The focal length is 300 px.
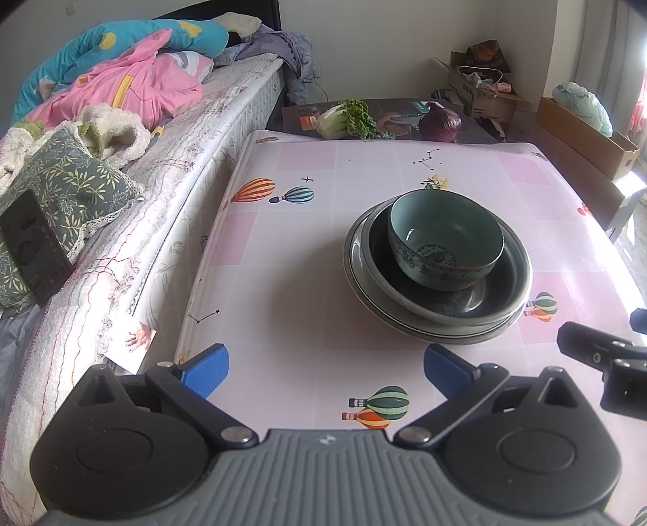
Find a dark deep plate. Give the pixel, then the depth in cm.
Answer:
(502,300), 24.5 cm

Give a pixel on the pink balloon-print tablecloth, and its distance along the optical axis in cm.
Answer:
(291, 251), 35.0 cm

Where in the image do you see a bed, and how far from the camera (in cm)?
(154, 162), 44.0 cm

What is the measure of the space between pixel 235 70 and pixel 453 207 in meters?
1.066

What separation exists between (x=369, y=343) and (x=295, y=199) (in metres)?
0.238

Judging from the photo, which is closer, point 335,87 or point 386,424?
point 386,424

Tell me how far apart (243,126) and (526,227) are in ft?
2.530

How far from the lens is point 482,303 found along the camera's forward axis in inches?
10.11

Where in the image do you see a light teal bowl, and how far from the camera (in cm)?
[445,243], 30.9 cm

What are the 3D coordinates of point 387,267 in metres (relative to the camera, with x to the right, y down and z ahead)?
(0.056, -0.008, 0.272)

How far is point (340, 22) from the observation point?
4.156 feet

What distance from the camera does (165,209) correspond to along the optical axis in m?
0.382

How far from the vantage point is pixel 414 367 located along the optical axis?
253 millimetres

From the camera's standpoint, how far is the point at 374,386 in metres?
0.245

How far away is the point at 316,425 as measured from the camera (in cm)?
22.7

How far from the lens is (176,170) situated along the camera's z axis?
424mm

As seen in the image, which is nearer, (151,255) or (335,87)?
(151,255)

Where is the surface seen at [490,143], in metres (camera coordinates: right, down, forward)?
(0.413, -0.333, 0.624)

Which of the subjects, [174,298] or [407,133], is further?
[407,133]

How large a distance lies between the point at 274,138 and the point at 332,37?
1.348 meters

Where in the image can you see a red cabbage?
(440, 121)

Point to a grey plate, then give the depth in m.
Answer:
(356,267), 0.267 m

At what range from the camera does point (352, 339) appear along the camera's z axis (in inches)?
10.83
